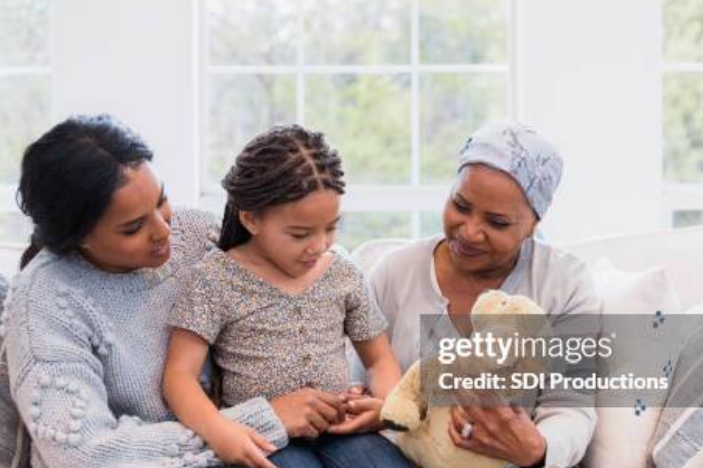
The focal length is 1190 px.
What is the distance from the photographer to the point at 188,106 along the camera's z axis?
3.62 m

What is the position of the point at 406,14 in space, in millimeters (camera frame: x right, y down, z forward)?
(174, -691, 3773)

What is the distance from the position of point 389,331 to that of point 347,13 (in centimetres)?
167

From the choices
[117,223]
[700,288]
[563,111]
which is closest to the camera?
[117,223]

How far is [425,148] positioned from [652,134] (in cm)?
69

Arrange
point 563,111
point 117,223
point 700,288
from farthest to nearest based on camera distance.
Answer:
point 563,111 → point 700,288 → point 117,223

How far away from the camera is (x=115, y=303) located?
7.02 feet

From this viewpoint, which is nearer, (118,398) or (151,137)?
(118,398)

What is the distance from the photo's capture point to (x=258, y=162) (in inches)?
84.8

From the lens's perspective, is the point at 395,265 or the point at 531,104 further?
the point at 531,104

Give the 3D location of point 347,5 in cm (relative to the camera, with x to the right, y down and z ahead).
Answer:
(-1, -72, 376)

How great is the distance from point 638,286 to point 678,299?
0.26 meters

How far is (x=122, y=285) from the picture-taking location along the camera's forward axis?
2.16 m

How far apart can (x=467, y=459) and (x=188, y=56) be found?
1.96m

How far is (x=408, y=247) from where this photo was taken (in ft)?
7.91

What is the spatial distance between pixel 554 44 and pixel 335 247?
147cm

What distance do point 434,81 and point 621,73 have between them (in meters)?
0.58

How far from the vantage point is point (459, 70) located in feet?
12.3

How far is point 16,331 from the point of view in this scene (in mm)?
2038

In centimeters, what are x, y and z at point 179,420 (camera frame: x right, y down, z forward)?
(-30, 33, 208)

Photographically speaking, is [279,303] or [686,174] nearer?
[279,303]

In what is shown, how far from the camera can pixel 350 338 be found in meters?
2.26

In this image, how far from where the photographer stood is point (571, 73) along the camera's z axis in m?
3.57
